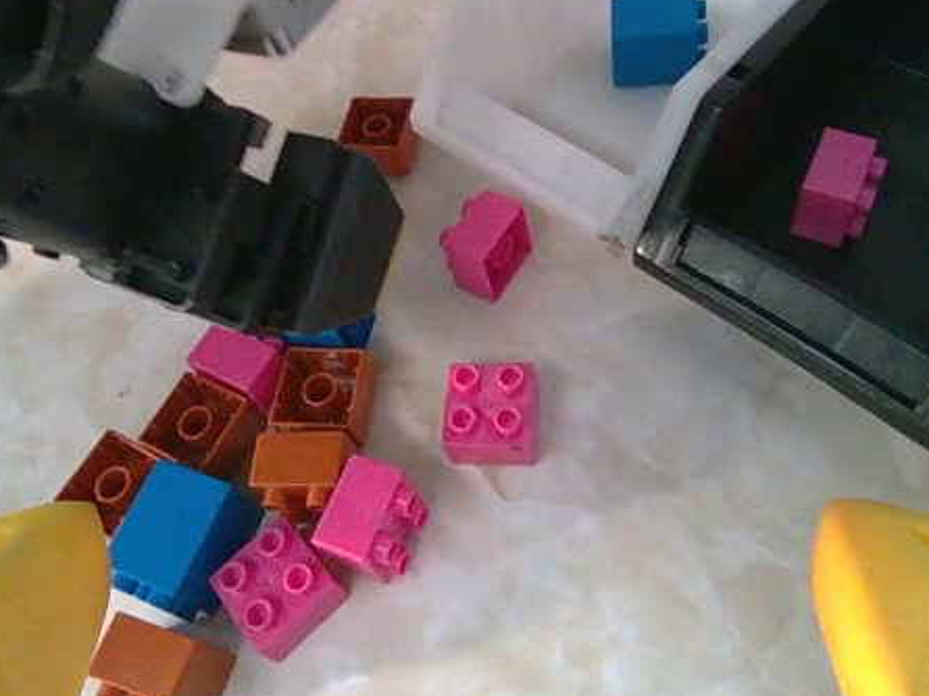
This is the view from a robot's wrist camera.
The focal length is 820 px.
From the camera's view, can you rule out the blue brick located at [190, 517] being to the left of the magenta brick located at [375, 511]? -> No
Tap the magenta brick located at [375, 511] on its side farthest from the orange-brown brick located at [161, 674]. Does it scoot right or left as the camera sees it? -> Left
